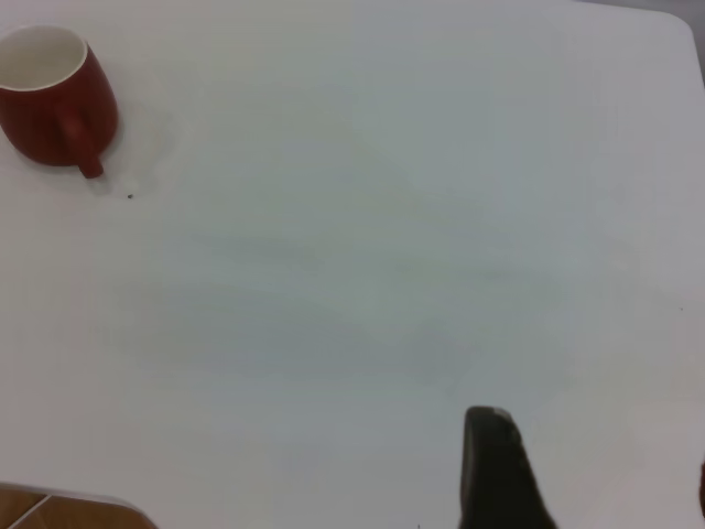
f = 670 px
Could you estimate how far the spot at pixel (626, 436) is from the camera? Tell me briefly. About 46 centimetres from the camera.
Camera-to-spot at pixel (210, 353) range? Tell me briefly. Roughly 49 centimetres.
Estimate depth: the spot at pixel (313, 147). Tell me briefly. Roughly 59 centimetres.
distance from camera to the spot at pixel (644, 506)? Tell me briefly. About 44 centimetres.
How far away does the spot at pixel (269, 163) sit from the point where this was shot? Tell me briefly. About 58 centimetres from the camera.
